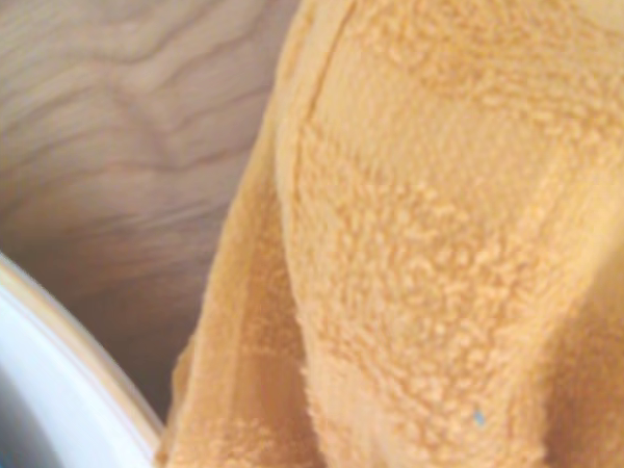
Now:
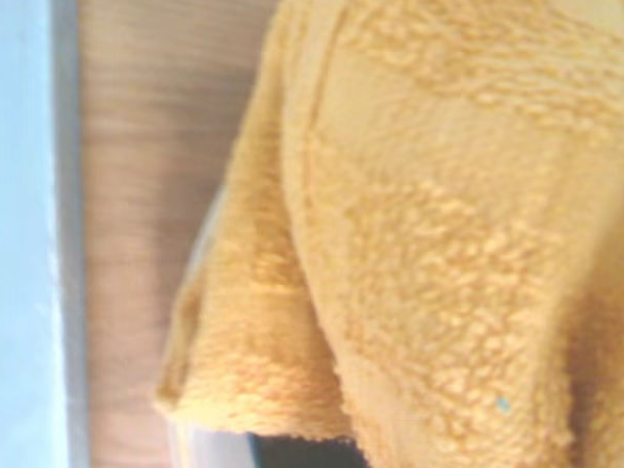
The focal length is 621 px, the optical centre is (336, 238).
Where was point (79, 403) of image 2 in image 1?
out of view
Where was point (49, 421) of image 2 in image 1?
out of view
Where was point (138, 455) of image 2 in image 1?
out of view
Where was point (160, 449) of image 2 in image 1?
out of view
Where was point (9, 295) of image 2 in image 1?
out of view
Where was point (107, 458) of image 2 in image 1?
out of view
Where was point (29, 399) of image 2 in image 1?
out of view
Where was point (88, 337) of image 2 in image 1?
out of view
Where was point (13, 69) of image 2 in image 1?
out of view
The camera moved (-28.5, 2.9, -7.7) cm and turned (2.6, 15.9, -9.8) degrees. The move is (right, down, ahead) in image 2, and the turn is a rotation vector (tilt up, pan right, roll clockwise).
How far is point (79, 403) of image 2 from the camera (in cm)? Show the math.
In image 1: out of view, so can't triangulate
Depth by eye ≈ 17.9 cm
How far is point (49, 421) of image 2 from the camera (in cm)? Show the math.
In image 1: out of view, so can't triangulate
Depth by eye ≈ 17.7 cm
